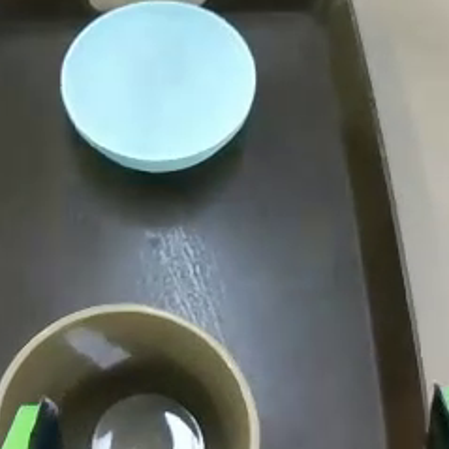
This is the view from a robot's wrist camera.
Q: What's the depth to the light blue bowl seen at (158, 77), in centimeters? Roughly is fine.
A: The distance from the camera to the light blue bowl seen at (158, 77) is 39 cm.
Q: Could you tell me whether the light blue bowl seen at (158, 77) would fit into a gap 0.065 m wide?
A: nope
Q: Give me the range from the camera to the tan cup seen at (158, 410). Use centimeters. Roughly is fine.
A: The camera sees the tan cup seen at (158, 410) at a depth of 36 cm.
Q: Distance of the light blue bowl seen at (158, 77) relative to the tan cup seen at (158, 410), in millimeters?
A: The Euclidean distance from the tan cup seen at (158, 410) to the light blue bowl seen at (158, 77) measures 187 mm.
